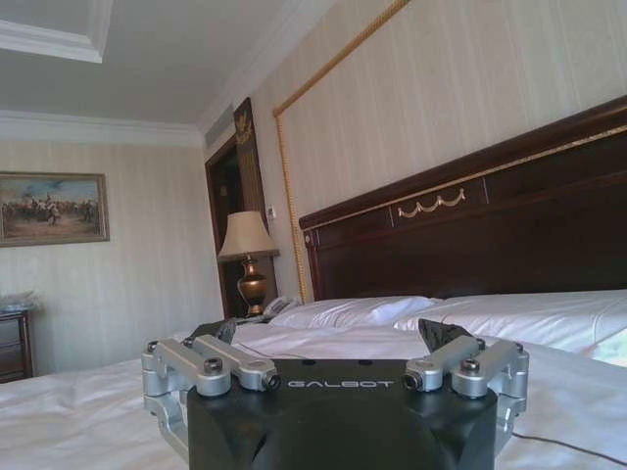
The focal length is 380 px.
> Is the distance from the camera to the point at column 597, row 158 smaller than the distance from the camera to the point at column 76, row 305? Return JSON.
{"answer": true}
> whats closer to the camera the point at column 509, row 291 or the point at column 419, row 140
Return JSON.
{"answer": "point at column 509, row 291"}
> How far away does the point at column 289, row 199 sit from the point where this was shot? Answer in meters. Roughly is fine. Return JSON.
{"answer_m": 2.6}
